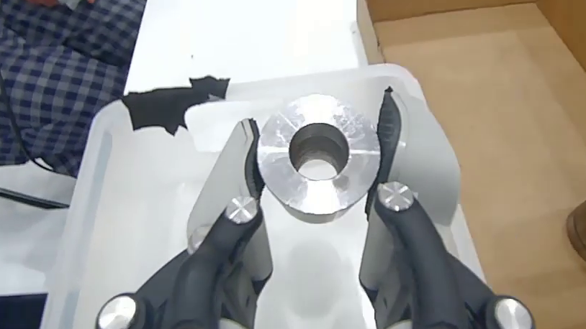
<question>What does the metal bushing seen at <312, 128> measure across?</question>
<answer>3.7 centimetres, roughly.</answer>
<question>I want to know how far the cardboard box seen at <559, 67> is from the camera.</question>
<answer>Somewhere near 32.2 centimetres.</answer>
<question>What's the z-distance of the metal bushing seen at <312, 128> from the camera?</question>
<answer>I'd estimate 11.2 centimetres.</answer>
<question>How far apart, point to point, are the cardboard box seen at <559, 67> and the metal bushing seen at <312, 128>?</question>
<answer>The distance is about 31.5 centimetres.</answer>
